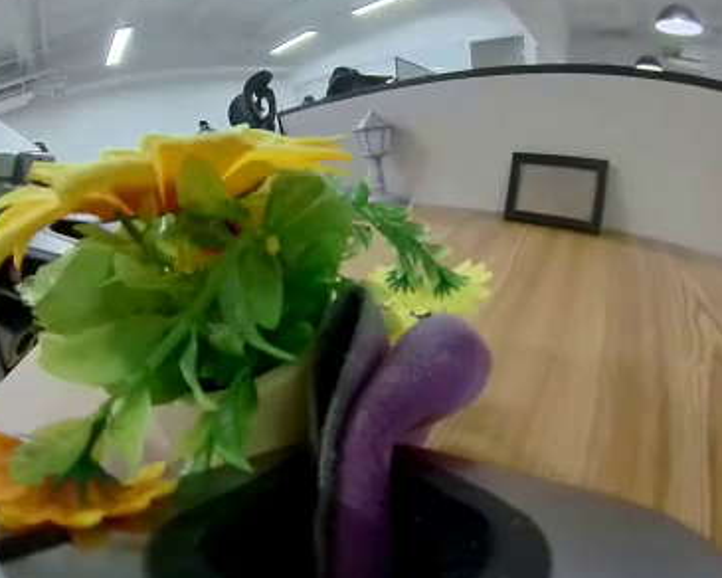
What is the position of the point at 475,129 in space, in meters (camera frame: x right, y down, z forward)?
(0.200, -0.277, 0.467)

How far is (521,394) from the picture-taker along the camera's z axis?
166 mm

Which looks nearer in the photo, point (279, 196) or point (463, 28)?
point (279, 196)

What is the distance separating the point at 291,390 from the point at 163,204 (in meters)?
0.09

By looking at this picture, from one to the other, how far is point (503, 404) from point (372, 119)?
0.54 m

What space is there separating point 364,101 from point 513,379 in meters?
0.61

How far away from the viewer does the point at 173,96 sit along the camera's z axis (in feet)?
13.98

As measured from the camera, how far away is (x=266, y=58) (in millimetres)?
5007

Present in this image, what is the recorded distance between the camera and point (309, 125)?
27.33 inches

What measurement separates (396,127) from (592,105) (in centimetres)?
35.3

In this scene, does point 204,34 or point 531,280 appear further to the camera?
point 204,34

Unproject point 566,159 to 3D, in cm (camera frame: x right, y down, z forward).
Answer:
(31.9, -20.1, 39.0)

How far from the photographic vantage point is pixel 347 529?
0.249 feet

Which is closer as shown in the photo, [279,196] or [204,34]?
[279,196]

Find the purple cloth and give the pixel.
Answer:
[382, 450]

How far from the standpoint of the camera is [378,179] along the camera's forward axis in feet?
1.94

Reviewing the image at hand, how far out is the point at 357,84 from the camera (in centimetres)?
115.4

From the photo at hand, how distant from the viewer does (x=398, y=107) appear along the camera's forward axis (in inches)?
21.03
